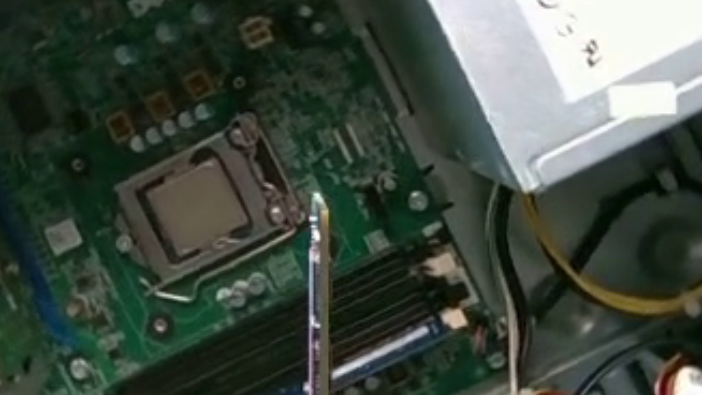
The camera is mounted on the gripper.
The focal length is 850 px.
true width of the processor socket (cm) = 5
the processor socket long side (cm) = 7
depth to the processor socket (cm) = 35
